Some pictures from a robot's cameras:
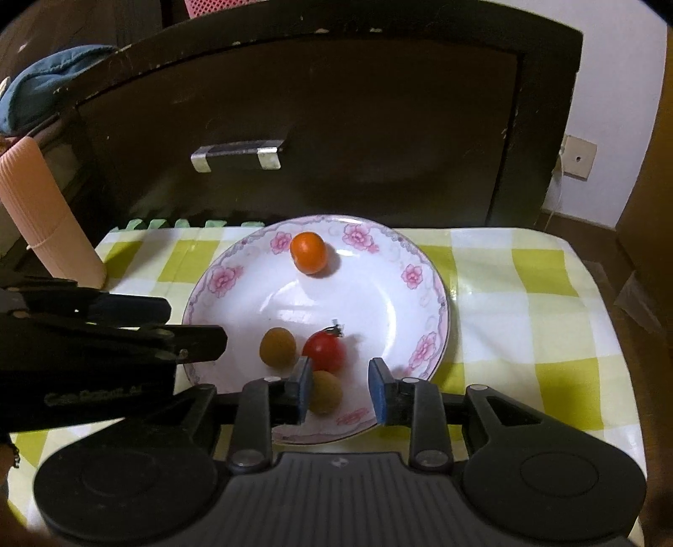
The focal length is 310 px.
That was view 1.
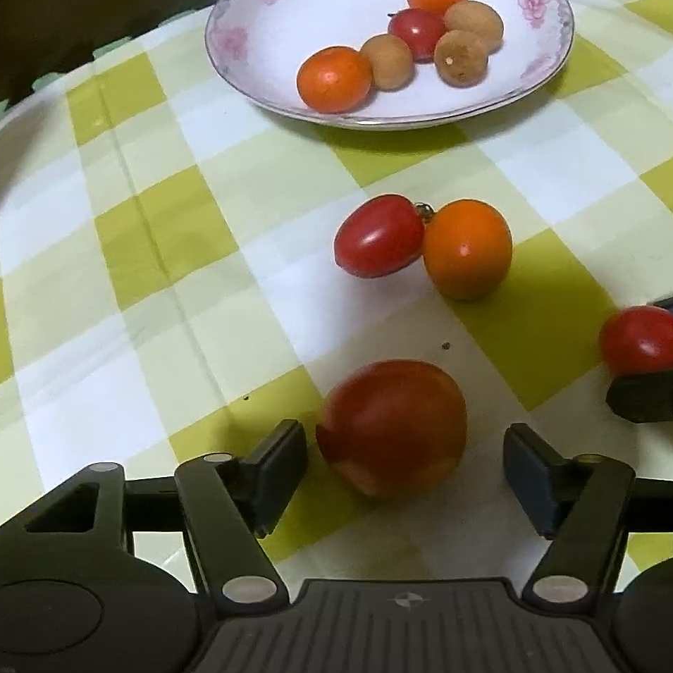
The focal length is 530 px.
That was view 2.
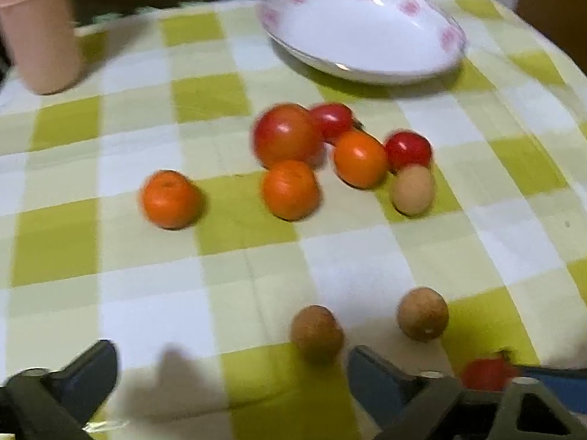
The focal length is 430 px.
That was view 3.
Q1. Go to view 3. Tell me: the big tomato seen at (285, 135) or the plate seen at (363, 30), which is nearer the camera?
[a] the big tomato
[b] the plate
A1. [a] the big tomato

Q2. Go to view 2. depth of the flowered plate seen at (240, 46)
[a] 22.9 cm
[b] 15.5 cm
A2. [a] 22.9 cm

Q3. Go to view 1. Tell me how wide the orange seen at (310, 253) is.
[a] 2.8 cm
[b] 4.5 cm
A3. [a] 2.8 cm

